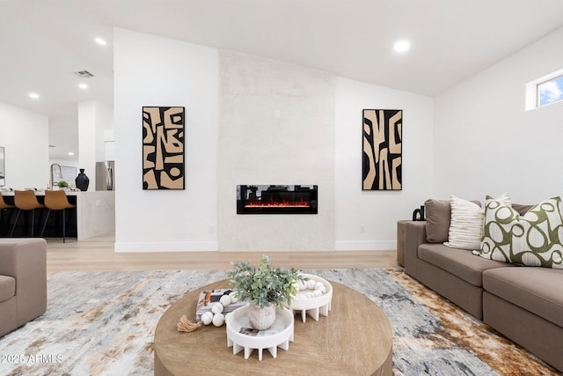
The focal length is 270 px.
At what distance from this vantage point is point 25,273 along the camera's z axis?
1.91 m

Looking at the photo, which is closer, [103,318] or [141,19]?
[103,318]

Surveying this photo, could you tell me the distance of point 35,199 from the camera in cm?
464

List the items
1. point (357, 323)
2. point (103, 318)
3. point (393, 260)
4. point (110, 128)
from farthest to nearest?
1. point (110, 128)
2. point (393, 260)
3. point (103, 318)
4. point (357, 323)

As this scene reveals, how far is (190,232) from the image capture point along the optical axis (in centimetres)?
411

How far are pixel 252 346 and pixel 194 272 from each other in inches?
90.8

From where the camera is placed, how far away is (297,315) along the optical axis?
137 centimetres

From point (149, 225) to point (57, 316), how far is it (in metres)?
2.08

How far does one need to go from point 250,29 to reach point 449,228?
334 centimetres

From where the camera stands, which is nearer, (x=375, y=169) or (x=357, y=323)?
(x=357, y=323)

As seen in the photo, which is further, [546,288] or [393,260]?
[393,260]

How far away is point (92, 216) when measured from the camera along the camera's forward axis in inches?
207

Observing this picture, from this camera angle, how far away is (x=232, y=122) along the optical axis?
4098mm

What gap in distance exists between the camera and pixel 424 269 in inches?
105

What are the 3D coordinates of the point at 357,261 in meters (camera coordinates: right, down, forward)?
(1.03, 0.99, 3.60)

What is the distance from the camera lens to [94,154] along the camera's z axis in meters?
6.71

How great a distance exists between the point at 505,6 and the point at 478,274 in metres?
2.27

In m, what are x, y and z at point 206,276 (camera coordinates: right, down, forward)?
(-0.85, 0.99, 3.00)

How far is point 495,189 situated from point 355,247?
77.6 inches

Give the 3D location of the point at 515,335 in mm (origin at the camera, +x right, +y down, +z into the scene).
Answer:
(1496, 947, 1698)

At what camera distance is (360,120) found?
4250 millimetres

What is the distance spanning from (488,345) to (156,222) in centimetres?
407

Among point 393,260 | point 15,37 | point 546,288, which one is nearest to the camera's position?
point 546,288
